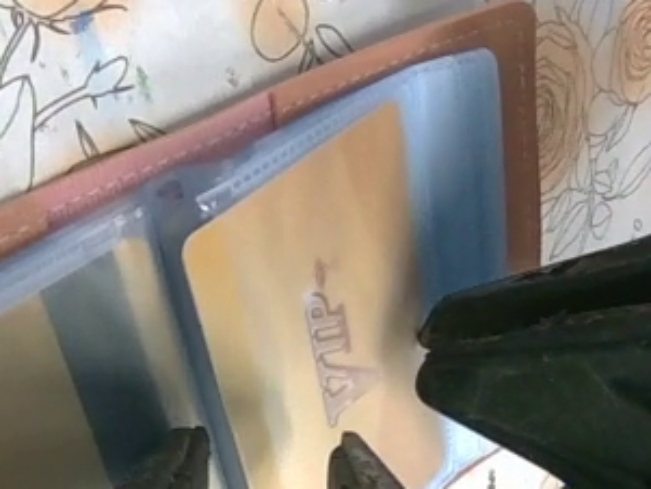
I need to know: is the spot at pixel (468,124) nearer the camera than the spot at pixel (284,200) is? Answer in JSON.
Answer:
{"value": false}
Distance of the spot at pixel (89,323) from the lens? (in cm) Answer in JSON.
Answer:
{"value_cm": 13.1}
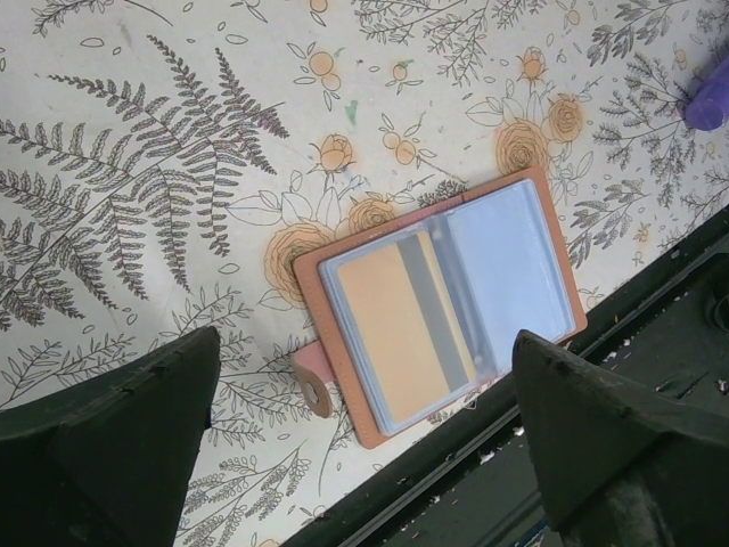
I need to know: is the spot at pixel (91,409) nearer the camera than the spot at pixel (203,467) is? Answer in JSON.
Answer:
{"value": true}
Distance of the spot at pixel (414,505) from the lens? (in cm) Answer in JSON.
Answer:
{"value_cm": 26.3}
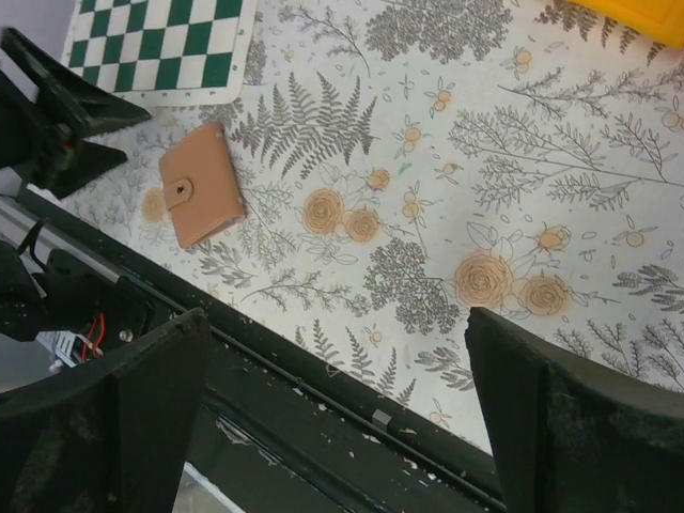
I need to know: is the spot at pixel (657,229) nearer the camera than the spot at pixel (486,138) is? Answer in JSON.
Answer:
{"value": true}
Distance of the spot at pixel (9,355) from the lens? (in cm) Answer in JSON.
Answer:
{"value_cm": 60.4}
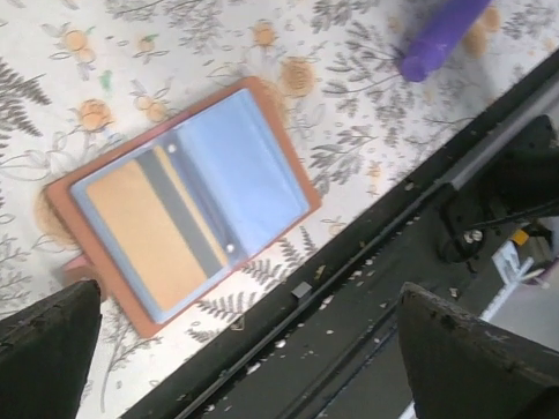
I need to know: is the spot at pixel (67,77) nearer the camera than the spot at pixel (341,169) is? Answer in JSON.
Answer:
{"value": true}
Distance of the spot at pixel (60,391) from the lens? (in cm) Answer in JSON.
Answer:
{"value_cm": 11.4}
